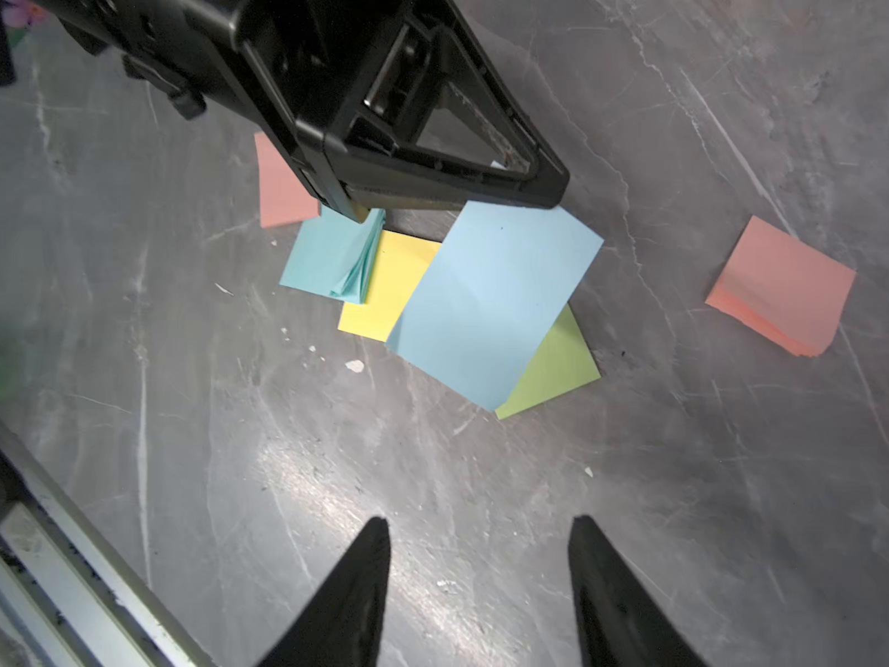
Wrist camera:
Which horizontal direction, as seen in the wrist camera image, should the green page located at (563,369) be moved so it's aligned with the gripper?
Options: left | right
left

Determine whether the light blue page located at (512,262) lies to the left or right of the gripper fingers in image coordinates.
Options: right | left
right

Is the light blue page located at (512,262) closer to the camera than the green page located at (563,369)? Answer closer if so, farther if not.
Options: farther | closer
closer

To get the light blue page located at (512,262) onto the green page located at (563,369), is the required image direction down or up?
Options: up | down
down

